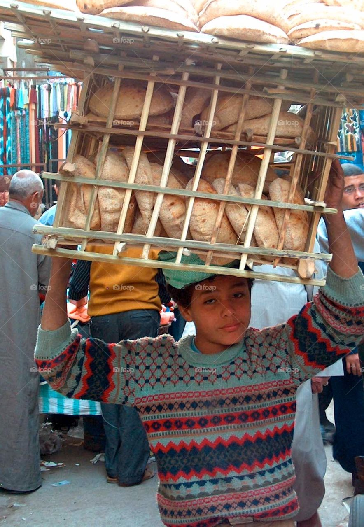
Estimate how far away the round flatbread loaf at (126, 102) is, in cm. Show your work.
Edge pixels: (88, 103), (174, 103)
Physical size ≈ 23.1 cm
Size in pixels = 174 − 88 = 86 px
Focal length ≈ 640 px
Distance = focal length × physical size / size in pixels = 640 × 23.1 / 86 = 171.9 cm
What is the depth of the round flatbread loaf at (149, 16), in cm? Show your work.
Edge pixels: (100, 13), (197, 27)
Physical size ≈ 23.6 cm
Size in pixels = √((197 − 100)² + (27 − 13)²) = 98 px
Distance = focal length × physical size / size in pixels = 640 × 23.6 / 98 = 154.1 cm
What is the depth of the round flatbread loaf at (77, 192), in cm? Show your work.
Edge pixels: (76, 155), (84, 228)
Physical size ≈ 19.5 cm
Size in pixels = √((84 − 76)² + (228 − 155)²) = 73 px
Distance = focal length × physical size / size in pixels = 640 × 19.5 / 73 = 171.0 cm
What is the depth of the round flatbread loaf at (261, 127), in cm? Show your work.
Edge pixels: (225, 130), (314, 136)
Physical size ≈ 24.2 cm
Size in pixels = √((314 − 225)² + (136 − 130)²) = 89 px
Distance = focal length × physical size / size in pixels = 640 × 24.2 / 89 = 174.0 cm
